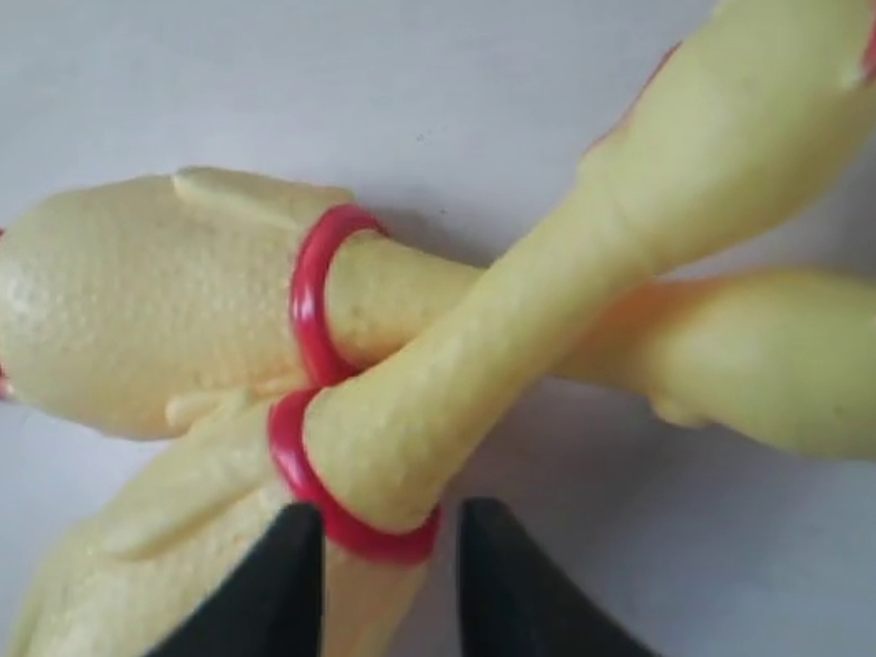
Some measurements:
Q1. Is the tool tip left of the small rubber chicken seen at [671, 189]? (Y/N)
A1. Y

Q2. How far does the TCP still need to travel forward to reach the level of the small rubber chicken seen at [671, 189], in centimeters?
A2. Something like 5.4 centimeters.

